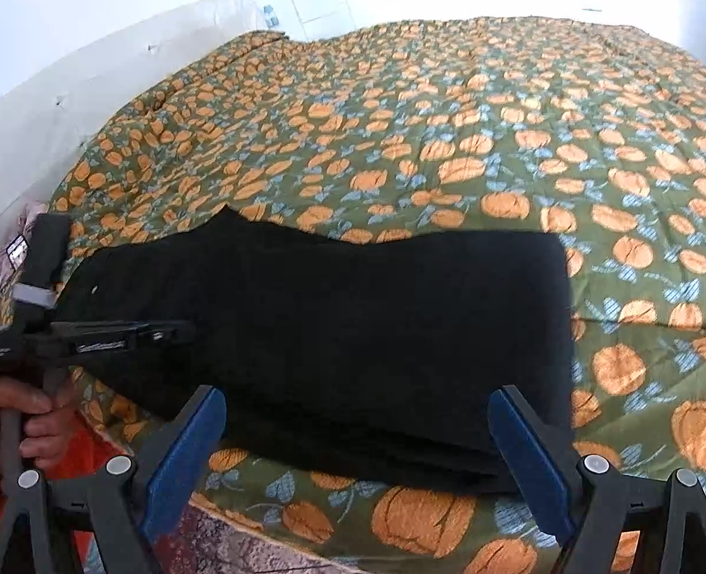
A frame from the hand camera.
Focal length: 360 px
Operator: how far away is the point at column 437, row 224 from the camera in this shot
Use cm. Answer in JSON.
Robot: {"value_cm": 30.7}
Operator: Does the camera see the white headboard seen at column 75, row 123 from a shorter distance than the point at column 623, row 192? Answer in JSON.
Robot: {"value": false}
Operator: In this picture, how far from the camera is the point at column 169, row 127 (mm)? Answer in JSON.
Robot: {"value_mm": 882}
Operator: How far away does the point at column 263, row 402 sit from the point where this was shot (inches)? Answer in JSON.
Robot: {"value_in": 8.7}
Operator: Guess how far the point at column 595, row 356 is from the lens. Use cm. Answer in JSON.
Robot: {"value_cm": 17.7}
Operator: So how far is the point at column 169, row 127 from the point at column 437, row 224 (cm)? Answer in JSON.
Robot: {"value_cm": 93.4}
